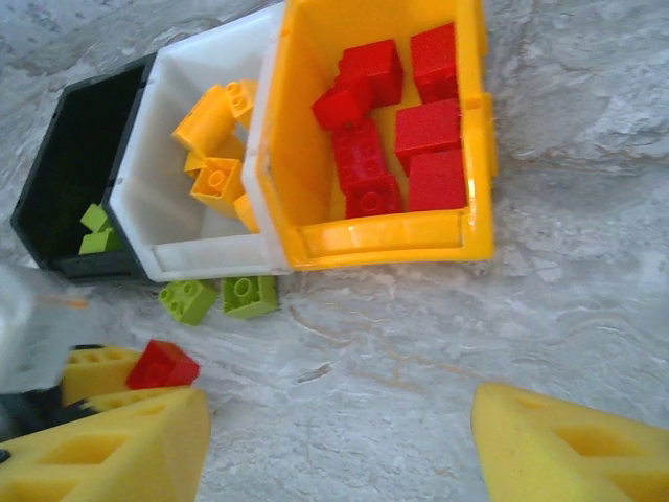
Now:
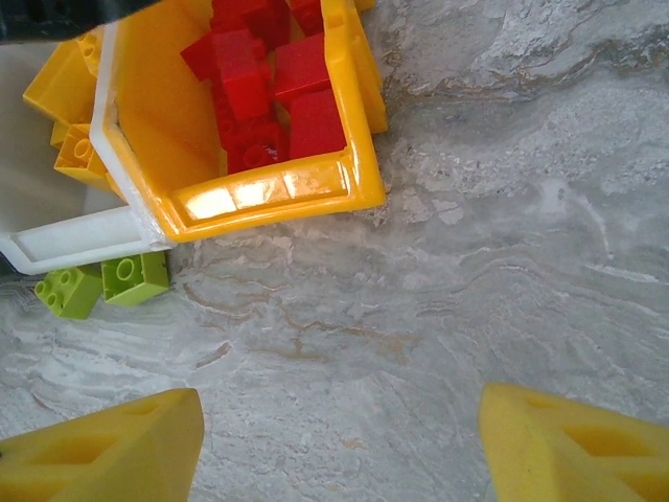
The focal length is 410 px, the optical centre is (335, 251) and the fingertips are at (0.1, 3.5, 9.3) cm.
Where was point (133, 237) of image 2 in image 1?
[256, 261]
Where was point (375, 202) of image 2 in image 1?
[486, 256]
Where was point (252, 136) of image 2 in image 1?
[368, 184]
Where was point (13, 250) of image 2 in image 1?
[149, 260]
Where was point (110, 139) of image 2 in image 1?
[259, 179]
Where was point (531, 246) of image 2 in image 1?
[629, 311]
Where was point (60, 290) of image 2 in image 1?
[181, 298]
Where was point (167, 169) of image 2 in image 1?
[296, 207]
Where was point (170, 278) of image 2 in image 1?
[278, 299]
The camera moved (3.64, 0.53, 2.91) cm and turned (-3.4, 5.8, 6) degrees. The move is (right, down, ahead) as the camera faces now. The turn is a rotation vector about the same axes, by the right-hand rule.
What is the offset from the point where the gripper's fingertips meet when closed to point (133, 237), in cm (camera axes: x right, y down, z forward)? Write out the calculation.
Same point in image 1: (256, 261)
Lens distortion: small
With the camera's turn undone = (256, 261) rotated by (3.4, -5.8, -6) degrees = (212, 247)
Parallax in x = 212 - 133 = 79 px
Pixels from centre = 212 - 335 = -123 px
Depth = (focal length · move right - pixels from centre · move ahead) / parallax = (410 · 3.64 - (-123) · 2.91) / 79 = (1492.4 - (-357.93)) / 79 = 1850.33 / 79 = 23.4 cm
Right of the camera ≈ -11.7 cm
Down from the camera ≈ -0.8 cm
From the fingertips = (right, down, depth) - fingertips = (-11.7, -0.8, 23.4) - (0.1, 3.5, 9.3) = (-11.8, -4.3, 14.1) cm
If I closed now, would that point be between the fingertips? no
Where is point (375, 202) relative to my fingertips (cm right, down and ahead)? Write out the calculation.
Same point in image 1: (486, 256)
Lens distortion: small
With the camera's turn undone = (486, 256) rotated by (3.4, -5.8, -6) degrees = (439, 219)
Parallax in x = 439 - 375 = 64 px
Pixels from centre = 439 - 335 = 104 px
Depth = (focal length · move right - pixels from centre · move ahead) / parallax = (410 · 3.64 - 104 · 2.91) / 64 = (1492.4 - 302.64) / 64 = 1189.76 / 64 = 18.6 cm
Right of the camera = (x - centre x) · depth / focal length = (375 - 335) · 18.6 / 410 = 1.8 cm
Down from the camera = (y - centre y) · depth / focal length = (202 - 251) · 18.6 / 410 = -2.2 cm
From the fingertips = (right, down, depth) - fingertips = (1.8, -2.2, 18.6) - (0.1, 3.5, 9.3) = (1.7, -5.7, 9.3) cm
If I closed now, would that point be between the fingertips? no
